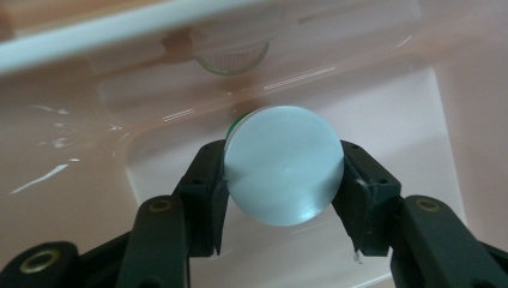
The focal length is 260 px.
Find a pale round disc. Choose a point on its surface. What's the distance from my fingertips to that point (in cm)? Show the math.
Where the fingertips would meet: pixel (276, 161), depth ≈ 11.4 cm
Pale round disc: pixel (283, 153), depth ≈ 8.5 cm
Ahead = object depth − fingertip depth = 8.5 − 11.4 = -2.9 cm
Right of the fingertips ≈ 0.0 cm
Down from the fingertips ≈ -0.5 cm
Straight-line distance = √(ahead² + right² + down²) = √((-2.9)² + 0.0² + (-0.5)²) = 2.9 cm
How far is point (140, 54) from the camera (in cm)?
14.3
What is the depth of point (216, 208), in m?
0.08
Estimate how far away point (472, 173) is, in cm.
16.6
